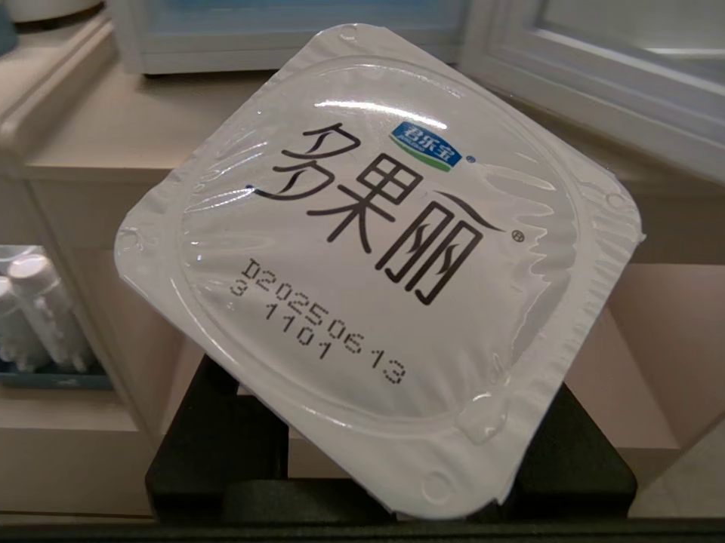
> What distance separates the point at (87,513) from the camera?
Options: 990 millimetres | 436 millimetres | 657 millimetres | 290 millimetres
990 millimetres
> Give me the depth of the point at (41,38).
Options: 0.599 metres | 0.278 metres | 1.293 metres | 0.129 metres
0.599 metres
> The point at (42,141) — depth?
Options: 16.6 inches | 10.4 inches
16.6 inches
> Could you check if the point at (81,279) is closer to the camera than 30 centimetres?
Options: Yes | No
No
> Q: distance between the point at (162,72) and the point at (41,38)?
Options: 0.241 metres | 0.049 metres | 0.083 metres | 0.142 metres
0.241 metres
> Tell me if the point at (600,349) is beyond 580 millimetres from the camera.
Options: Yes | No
Yes
